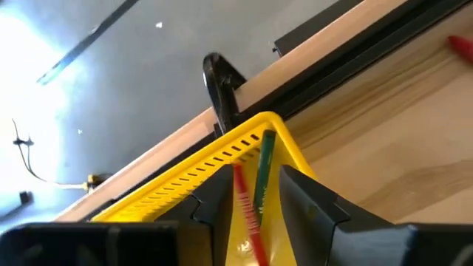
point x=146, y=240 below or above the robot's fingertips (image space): Below
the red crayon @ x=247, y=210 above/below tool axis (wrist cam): Down by 52 mm
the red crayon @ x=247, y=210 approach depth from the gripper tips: 44 mm
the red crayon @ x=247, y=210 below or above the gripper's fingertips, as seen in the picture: Below
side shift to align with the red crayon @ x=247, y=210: Left by 3 mm
